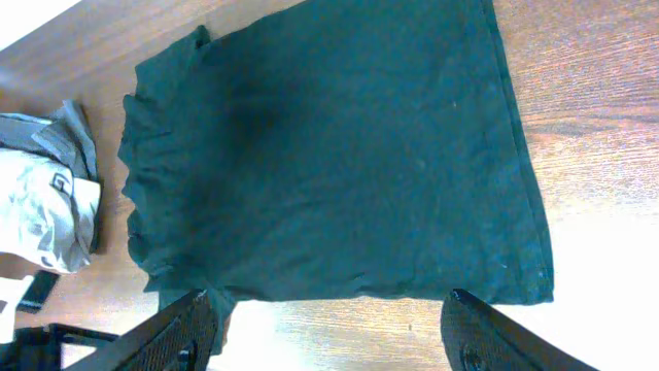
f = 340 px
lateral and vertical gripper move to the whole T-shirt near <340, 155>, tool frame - 0.014 meters right, 0.060 meters down
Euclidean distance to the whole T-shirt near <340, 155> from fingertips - 0.304 meters
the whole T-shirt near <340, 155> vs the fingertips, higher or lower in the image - higher
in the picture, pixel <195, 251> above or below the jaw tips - above
